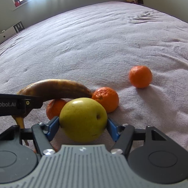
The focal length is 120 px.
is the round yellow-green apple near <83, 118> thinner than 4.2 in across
yes

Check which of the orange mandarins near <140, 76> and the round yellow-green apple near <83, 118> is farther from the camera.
The farther one is the orange mandarins.

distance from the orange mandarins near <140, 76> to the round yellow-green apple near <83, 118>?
5.4 in or so.

